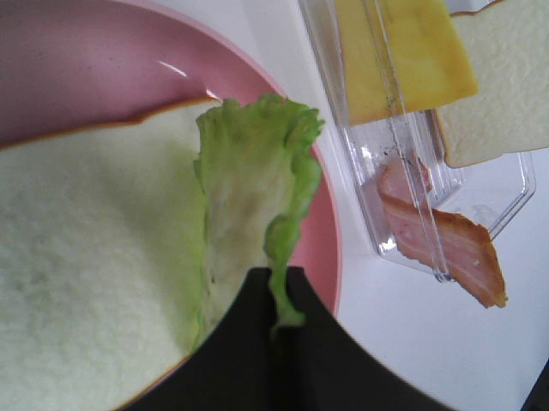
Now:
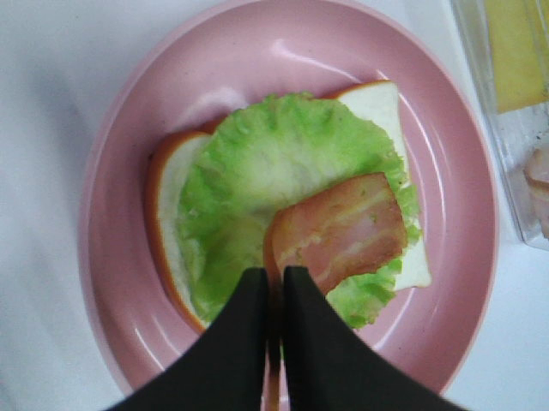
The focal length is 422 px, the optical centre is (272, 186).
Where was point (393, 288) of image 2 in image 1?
hidden
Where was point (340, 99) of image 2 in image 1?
[146, 123]
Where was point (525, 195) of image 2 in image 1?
[379, 208]
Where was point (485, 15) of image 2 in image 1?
[333, 20]
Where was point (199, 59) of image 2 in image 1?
out of view
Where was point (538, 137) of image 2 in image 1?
[385, 153]
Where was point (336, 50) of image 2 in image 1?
[146, 58]
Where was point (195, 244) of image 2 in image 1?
out of view
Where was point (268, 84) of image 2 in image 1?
[49, 101]
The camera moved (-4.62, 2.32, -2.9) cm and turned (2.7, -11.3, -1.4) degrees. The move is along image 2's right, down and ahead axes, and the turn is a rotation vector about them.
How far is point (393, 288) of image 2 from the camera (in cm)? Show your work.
Match in image 1: hidden, so can't triangulate
Estimated depth ≈ 20.6 cm
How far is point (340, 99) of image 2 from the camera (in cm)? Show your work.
Match in image 1: (146, 123)
Lens distortion: small
Without the rotation = (146, 123) rotated by (-2.7, 11.3, 1.4) degrees = (234, 143)
Shift in x = 234 - 340 = -106 px
Pixels from centre = 234 - 272 = -38 px
Depth = (focal length × move right - pixels from centre × move ahead) / shift = (422 × (-4.62) - (-38) × (-2.9)) / (-106) = (-1949.64 - 110.2) / (-106) = -2059.84 / (-106) = 19.4 cm
